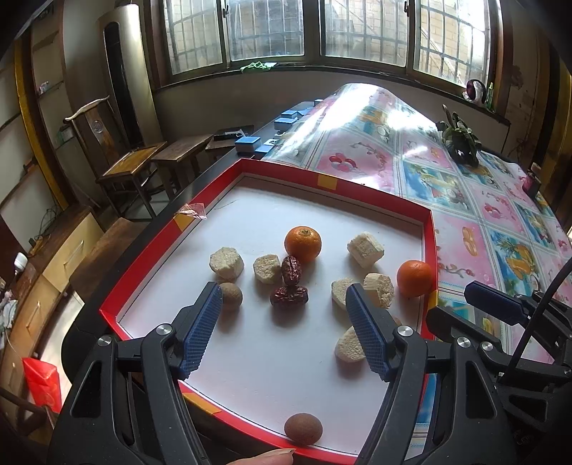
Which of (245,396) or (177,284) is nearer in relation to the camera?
(245,396)

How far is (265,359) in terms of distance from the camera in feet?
0.474

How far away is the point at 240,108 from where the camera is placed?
4.392ft

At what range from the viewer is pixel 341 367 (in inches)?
5.44

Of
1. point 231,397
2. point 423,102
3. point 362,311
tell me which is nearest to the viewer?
point 362,311

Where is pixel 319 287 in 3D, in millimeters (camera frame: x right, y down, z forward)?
(31, 47, 186)

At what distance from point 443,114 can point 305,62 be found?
937 millimetres

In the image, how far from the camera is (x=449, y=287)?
17.9cm

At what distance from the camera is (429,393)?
0.112m

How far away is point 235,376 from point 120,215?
1662 mm

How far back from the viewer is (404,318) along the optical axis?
0.527 ft

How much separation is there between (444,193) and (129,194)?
5.039 feet

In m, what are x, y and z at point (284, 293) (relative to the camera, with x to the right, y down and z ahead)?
(0.001, 0.046, 0.167)

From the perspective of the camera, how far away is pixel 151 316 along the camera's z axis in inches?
6.49

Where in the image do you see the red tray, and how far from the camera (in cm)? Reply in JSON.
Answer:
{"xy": [375, 195], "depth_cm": 24.5}

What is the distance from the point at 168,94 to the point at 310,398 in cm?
201.4

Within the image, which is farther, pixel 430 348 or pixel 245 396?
pixel 245 396

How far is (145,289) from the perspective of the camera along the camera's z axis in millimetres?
183

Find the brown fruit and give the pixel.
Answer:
(303,429)
